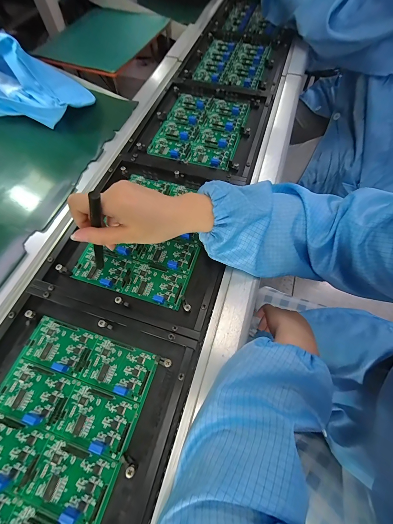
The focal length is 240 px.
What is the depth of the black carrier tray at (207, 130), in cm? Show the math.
Opposite edges: (142, 128), (259, 149)
Real span ≈ 23.2 cm
Span in the image = √((259 - 142)² + (149 - 128)²) = 119 px
Depth = focal length × real span / span in the image = 240 × 23.2 / 119 = 46.8 cm
